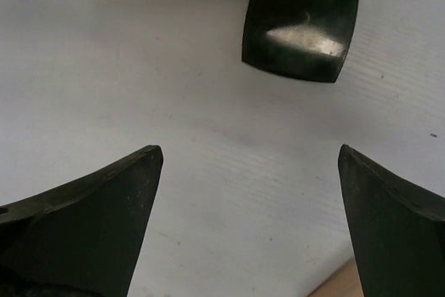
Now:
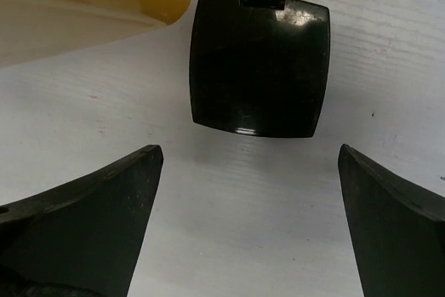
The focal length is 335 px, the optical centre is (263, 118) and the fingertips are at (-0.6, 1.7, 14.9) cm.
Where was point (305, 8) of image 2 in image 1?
out of view
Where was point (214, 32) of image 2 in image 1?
out of view
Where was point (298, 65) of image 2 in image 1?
[330, 26]
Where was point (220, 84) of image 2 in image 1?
[268, 33]
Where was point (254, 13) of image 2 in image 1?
out of view
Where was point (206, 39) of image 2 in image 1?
out of view
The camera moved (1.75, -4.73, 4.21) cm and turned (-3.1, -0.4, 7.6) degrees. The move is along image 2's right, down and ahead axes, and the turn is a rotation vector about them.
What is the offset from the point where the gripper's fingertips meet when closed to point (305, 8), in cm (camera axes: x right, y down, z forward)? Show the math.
In image 1: out of view, so can't triangulate
Estimated depth ≈ 14.9 cm
Right of the camera = (x - centre x) × depth / focal length = (305 - 263) × 14.9 / 335 = 1.9 cm
Down from the camera = (y - centre y) × depth / focal length = (8 - 118) × 14.9 / 335 = -4.9 cm
From the fingertips = (right, down, depth) - fingertips = (1.9, -4.9, 14.9) - (-0.6, 1.7, 14.9) = (2.5, -6.6, 0.0) cm
Is that point where the fingertips would close? no
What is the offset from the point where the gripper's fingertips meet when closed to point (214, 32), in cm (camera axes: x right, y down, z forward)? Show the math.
In image 1: out of view, so can't triangulate
Estimated depth ≈ 15.7 cm
Right of the camera = (x - centre x) × depth / focal length = (214 - 263) × 15.7 / 335 = -2.3 cm
Down from the camera = (y - centre y) × depth / focal length = (32 - 118) × 15.7 / 335 = -4.0 cm
From the fingertips = (right, down, depth) - fingertips = (-2.3, -4.0, 15.7) - (-0.6, 1.7, 14.9) = (-1.7, -5.7, 0.8) cm
Is that point where the fingertips would close? no
